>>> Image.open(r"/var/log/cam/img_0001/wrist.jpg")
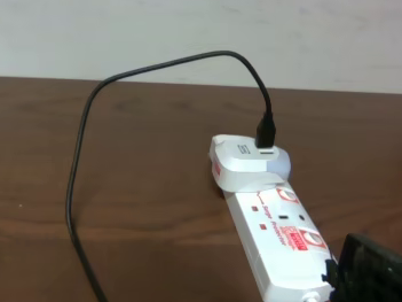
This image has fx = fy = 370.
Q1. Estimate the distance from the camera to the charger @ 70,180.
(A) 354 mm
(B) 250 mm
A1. A

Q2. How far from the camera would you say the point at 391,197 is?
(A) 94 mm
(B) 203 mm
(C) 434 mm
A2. C

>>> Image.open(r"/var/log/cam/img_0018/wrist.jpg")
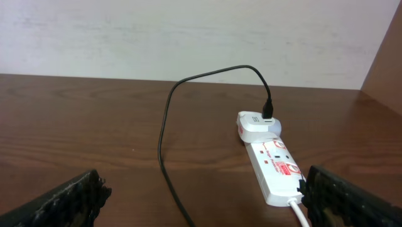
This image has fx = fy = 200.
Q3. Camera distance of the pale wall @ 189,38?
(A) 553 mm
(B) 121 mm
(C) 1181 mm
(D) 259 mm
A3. A

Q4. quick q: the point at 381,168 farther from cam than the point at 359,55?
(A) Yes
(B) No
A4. B

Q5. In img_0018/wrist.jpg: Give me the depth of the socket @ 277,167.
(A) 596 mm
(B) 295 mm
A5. B

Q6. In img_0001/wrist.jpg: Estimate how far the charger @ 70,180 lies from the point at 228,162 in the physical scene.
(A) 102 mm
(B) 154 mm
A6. B

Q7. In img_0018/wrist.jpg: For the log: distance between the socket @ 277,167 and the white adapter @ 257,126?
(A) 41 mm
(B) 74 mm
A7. B

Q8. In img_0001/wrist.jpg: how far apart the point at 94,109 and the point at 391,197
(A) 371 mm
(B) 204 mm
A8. A

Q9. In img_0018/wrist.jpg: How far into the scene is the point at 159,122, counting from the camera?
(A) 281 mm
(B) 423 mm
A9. B

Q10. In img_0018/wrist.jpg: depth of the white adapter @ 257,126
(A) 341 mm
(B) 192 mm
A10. A

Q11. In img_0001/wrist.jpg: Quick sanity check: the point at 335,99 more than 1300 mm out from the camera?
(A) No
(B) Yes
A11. A

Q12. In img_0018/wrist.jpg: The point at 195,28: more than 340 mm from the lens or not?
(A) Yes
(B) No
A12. A

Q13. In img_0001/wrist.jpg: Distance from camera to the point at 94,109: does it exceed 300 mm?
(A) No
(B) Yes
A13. B

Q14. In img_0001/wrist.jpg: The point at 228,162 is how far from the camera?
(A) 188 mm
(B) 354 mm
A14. B

